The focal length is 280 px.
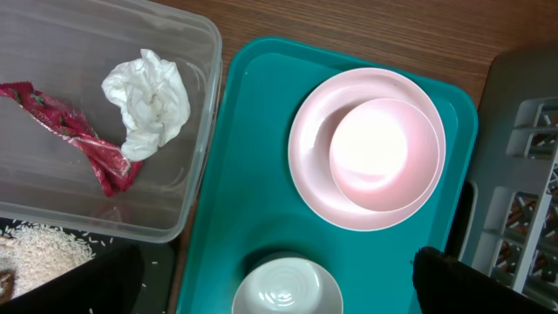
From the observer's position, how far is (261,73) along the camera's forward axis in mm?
325

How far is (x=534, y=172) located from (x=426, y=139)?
9.9cm

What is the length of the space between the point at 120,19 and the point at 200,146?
0.175 meters

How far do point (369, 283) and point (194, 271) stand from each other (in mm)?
217

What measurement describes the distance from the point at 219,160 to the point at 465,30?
13.38 inches

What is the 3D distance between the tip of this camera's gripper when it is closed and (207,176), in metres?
0.238

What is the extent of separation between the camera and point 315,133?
325mm

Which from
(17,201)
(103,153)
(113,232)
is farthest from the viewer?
(17,201)

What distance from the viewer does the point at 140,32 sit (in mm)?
304

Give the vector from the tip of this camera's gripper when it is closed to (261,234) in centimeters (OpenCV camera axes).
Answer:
(-2.2, 5.8, 24.5)

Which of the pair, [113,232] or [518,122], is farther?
[518,122]

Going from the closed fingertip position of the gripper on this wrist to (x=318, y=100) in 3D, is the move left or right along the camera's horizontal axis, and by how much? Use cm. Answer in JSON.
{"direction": "right", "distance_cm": 4.4}

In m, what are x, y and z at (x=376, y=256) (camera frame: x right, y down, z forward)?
(0.121, 0.125, 0.356)

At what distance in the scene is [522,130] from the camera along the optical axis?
0.286 meters

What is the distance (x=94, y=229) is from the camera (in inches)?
8.86

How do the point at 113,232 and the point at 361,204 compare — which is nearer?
the point at 113,232

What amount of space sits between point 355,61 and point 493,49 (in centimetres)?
18.6

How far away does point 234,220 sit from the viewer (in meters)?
0.336

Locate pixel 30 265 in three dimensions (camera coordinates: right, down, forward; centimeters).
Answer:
(-28.1, 12.1, 31.6)

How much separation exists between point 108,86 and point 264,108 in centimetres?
15.8

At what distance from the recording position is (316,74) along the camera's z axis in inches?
13.02

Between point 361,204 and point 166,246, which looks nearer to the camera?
point 361,204

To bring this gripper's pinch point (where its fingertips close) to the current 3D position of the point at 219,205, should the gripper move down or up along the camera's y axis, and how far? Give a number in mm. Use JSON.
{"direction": "down", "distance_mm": 22}

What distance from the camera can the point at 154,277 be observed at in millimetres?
329

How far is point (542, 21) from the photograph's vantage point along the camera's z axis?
355 mm

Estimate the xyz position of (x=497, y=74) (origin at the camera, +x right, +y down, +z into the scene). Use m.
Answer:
(0.252, -0.097, 0.325)

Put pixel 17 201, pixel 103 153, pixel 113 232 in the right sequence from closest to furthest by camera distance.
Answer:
1. pixel 113 232
2. pixel 103 153
3. pixel 17 201
